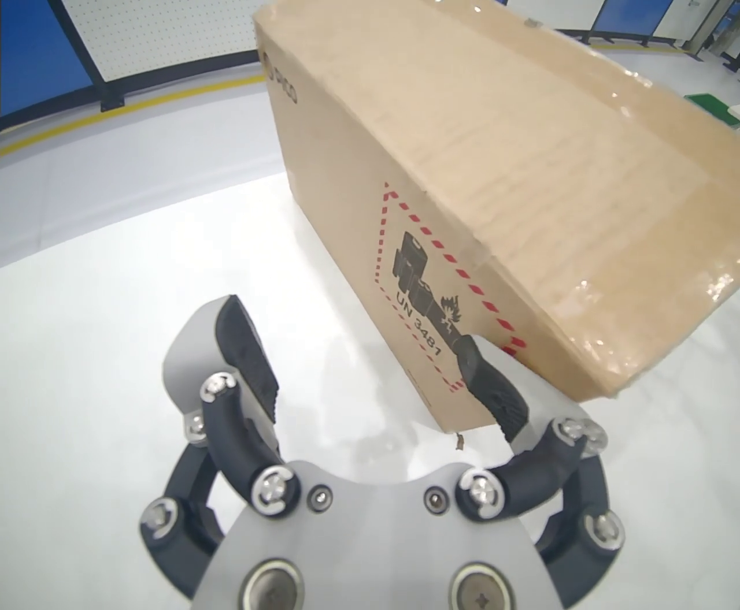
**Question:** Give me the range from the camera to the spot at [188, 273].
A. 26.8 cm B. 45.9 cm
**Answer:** A

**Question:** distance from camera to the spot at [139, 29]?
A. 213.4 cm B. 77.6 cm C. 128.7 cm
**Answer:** C

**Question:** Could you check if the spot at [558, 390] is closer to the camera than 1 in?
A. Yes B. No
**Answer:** B

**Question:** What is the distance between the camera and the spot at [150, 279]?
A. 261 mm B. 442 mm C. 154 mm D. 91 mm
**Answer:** A

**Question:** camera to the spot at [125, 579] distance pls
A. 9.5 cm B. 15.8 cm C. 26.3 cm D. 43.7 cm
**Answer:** B

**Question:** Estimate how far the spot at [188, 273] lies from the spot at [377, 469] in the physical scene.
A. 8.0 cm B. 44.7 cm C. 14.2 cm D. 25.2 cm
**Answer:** D

